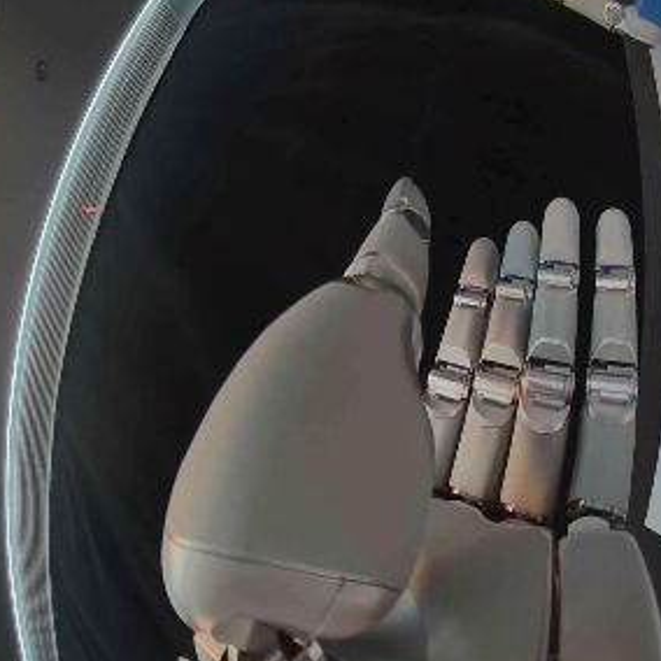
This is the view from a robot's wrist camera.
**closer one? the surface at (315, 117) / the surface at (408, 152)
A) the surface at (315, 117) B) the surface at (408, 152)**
B

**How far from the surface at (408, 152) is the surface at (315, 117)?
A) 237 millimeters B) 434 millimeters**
A

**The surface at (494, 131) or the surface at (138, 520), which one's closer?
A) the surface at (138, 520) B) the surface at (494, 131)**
B

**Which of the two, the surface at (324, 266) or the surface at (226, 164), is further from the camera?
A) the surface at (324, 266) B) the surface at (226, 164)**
B

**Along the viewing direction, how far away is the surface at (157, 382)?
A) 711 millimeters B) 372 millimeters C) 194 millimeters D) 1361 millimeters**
A

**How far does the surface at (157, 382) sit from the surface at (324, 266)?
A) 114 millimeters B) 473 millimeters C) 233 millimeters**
B

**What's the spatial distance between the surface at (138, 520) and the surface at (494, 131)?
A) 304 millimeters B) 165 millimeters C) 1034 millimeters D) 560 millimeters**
C

